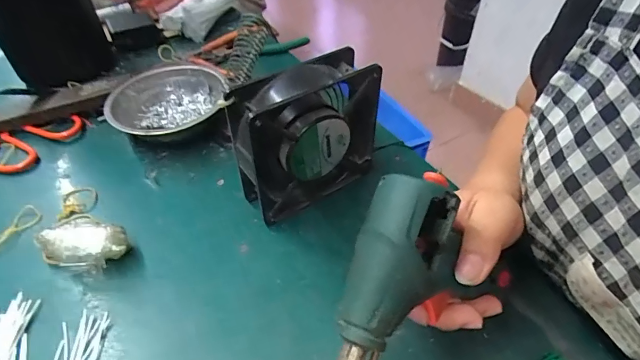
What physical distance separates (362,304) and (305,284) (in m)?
0.126

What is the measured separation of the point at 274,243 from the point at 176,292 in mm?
85

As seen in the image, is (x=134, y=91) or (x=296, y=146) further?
(x=134, y=91)

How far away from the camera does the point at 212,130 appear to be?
430 millimetres

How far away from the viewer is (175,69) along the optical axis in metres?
0.474

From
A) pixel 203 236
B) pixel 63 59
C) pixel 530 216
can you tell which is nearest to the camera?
pixel 530 216

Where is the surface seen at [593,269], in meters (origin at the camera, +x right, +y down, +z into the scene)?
(0.151, 0.049, 0.218)

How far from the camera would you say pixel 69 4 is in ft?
1.636

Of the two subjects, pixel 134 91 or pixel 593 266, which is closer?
pixel 593 266

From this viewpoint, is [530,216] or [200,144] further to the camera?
[200,144]

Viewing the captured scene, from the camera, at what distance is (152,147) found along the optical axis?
424 mm

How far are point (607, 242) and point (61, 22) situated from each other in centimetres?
62.1

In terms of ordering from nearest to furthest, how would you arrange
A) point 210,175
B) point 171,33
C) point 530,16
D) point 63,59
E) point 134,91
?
point 210,175 → point 134,91 → point 63,59 → point 171,33 → point 530,16

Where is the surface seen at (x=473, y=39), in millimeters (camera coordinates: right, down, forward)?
(623, -573, 1605)

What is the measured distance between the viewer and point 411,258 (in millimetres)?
185

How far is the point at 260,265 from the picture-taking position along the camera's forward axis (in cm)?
31.5

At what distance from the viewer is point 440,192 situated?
19.3 centimetres

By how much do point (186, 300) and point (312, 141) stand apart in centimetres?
15.5

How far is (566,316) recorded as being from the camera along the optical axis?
10.99 inches

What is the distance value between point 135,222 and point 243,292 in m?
0.128

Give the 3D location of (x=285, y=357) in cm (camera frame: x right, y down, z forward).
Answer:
(-2.3, 11.8, 26.3)

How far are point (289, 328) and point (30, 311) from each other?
7.46 inches

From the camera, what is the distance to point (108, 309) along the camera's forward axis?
0.952 ft
